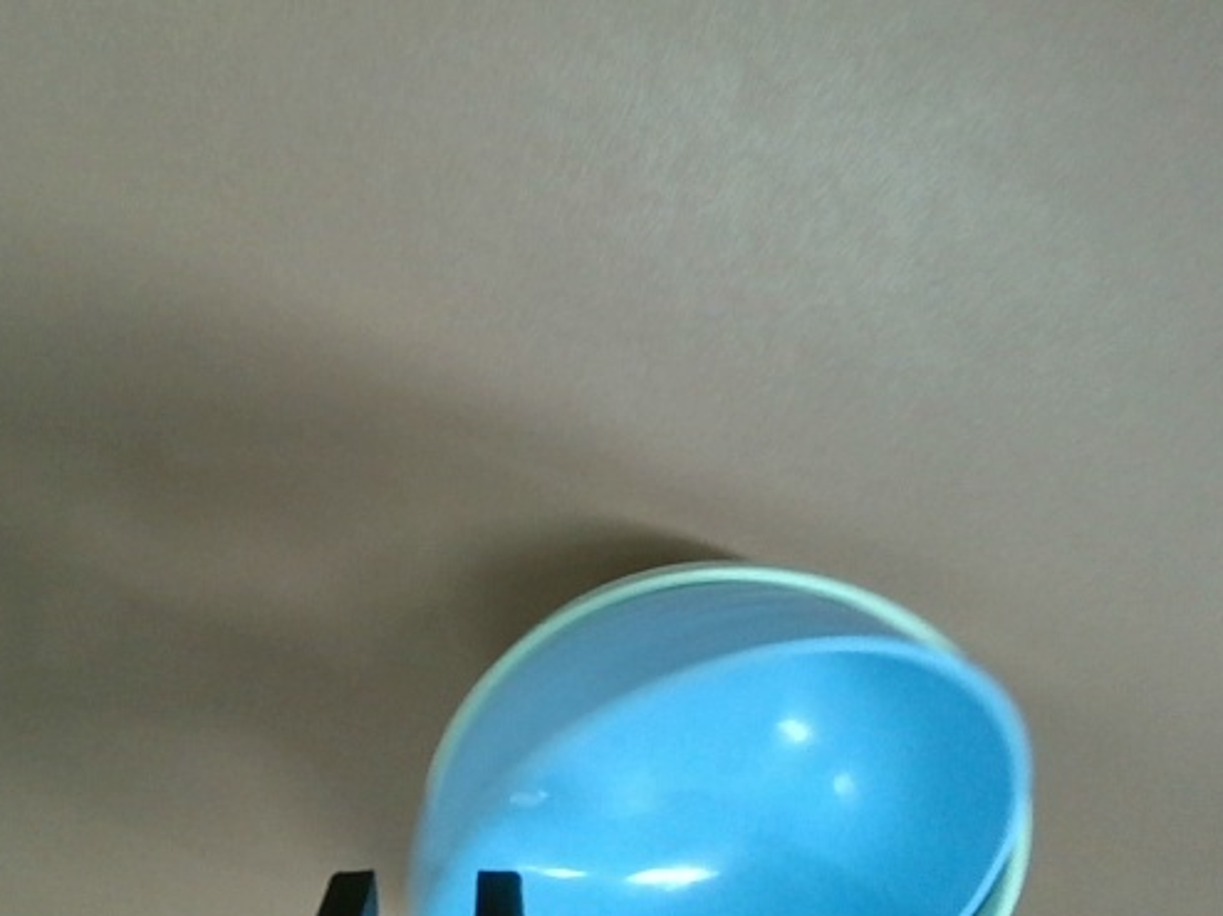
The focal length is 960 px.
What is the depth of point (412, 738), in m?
0.269
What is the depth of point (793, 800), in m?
0.247
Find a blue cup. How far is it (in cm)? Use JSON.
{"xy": [751, 783], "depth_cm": 24.9}
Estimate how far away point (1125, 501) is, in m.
0.248
